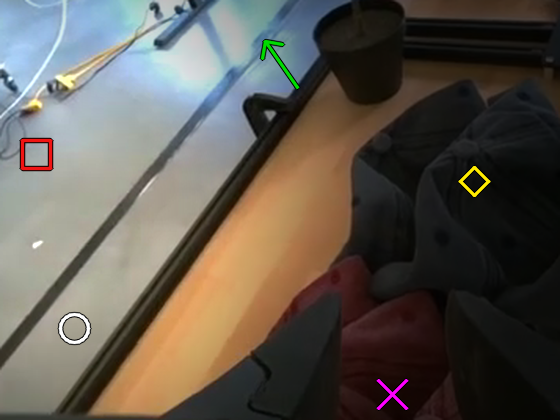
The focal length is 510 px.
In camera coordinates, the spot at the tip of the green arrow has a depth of 272.1 cm.
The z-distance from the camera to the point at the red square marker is 258.6 cm.
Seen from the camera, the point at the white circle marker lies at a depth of 176.7 cm.
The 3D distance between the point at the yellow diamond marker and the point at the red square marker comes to 261.9 cm.
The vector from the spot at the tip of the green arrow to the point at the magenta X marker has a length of 264.5 cm.
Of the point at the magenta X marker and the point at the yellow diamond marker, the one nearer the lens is the point at the magenta X marker.
